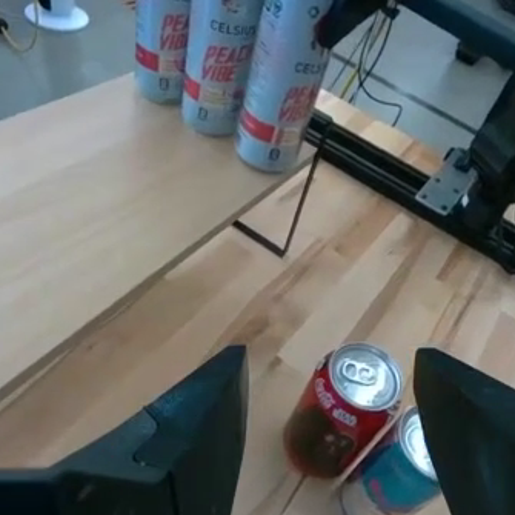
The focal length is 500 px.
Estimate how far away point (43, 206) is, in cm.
34.9
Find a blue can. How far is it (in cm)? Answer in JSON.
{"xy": [391, 480], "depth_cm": 32.3}
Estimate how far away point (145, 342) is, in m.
0.47
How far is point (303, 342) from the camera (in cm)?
50.8
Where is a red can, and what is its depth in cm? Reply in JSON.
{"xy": [343, 408], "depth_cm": 33.5}
